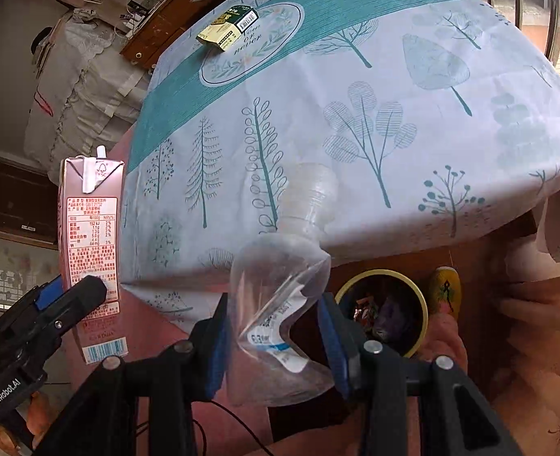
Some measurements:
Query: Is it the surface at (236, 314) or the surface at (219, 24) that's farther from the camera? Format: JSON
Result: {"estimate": "surface at (219, 24)"}
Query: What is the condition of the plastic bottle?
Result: Crushed and dented
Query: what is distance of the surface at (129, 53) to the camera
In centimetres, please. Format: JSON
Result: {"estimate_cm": 93.3}
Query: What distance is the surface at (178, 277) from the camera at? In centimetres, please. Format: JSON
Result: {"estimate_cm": 28.6}
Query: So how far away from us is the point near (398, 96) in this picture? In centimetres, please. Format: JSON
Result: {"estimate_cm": 17.0}
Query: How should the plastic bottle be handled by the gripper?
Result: It should be held with light, steady pressure, because its thin walls deform easily.
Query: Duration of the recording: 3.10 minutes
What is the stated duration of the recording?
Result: 3.10 minutes
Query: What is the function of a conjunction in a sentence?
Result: A conjunction joins words, phrases or clauses together.
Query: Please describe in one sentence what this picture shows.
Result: A black gripper is positioned around a crumpled clear plastic bottle beside a table covered with a tree-patterned cloth, with a carton on the left and a round bin below.
